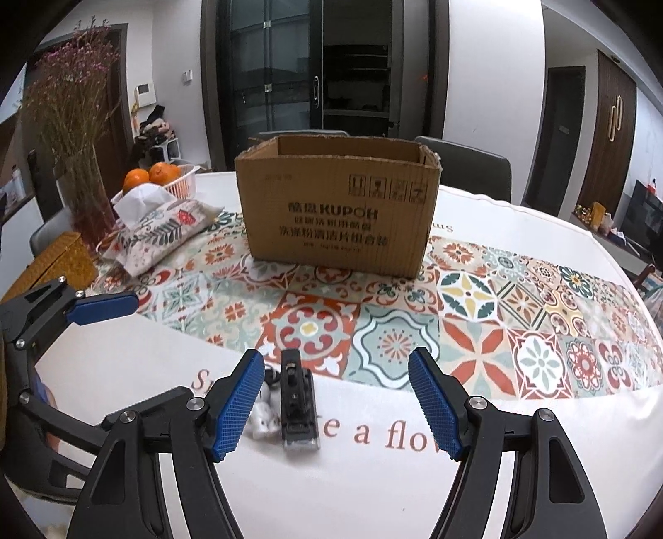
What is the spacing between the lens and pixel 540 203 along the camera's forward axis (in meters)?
2.359

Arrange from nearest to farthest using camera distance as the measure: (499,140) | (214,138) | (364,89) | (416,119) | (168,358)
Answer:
(168,358) → (499,140) → (416,119) → (214,138) → (364,89)

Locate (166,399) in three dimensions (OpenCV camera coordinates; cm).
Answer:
(-8.2, 5.5, 9.5)

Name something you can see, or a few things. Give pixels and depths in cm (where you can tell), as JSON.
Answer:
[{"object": "fabric tissue pouch", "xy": [160, 239], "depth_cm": 33.8}, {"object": "white figurine", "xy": [263, 417], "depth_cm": 16.9}, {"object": "black mount", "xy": [297, 404], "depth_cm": 16.9}, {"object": "woven yellow box", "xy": [54, 263]}]

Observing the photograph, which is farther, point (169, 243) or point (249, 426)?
point (169, 243)

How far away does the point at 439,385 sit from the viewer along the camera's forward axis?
3.25 inches

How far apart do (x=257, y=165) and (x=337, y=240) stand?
0.130 metres

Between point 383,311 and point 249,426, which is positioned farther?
point 383,311

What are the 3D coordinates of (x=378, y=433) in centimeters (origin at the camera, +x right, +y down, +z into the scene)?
(3.4, 11.9, 18.0)

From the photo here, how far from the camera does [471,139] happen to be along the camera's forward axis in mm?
1104

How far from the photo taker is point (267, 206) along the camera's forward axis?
0.940 feet

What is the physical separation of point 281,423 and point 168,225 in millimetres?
365

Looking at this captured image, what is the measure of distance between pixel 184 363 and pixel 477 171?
0.905 metres

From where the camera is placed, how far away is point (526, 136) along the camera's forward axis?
3.166ft

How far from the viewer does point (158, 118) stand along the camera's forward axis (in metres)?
1.303

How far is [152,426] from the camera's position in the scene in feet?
0.200

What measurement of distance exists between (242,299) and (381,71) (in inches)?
133.80

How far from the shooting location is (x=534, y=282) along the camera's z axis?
12.54 inches
